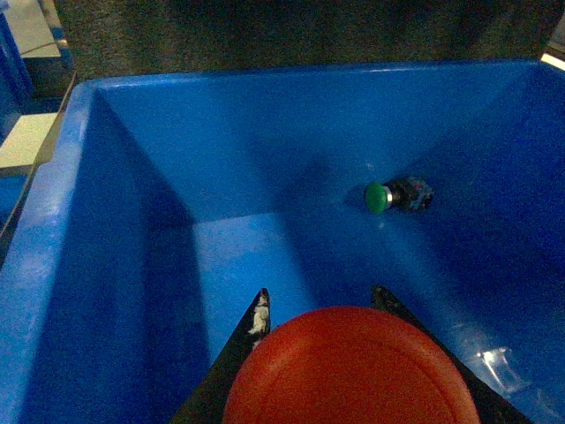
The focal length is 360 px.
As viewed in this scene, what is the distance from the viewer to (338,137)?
374 mm

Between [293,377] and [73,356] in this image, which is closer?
[293,377]

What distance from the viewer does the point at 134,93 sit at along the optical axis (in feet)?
0.941

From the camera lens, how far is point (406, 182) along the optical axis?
432mm

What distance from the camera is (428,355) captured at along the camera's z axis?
67mm

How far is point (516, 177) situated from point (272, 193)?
0.958 feet

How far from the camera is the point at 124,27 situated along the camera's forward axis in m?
0.276

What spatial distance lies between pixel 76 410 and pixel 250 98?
25.9cm

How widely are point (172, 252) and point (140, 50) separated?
0.190 m

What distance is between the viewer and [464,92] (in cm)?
38.0

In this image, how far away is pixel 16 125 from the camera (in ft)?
1.993

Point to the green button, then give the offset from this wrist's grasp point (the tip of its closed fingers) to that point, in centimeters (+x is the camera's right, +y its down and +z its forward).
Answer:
(397, 195), offset (11.7, -5.0, 31.8)

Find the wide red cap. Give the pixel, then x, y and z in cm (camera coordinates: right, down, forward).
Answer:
(353, 375), at (1.1, 2.7, 6.1)

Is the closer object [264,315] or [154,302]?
[264,315]

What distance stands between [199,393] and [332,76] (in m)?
0.313

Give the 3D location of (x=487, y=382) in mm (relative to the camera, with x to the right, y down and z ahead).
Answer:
(166, 139, 298)

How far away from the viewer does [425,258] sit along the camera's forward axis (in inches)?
15.34

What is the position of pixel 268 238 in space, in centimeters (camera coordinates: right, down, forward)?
(-2.4, 2.1, 39.3)

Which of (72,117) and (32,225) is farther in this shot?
(72,117)
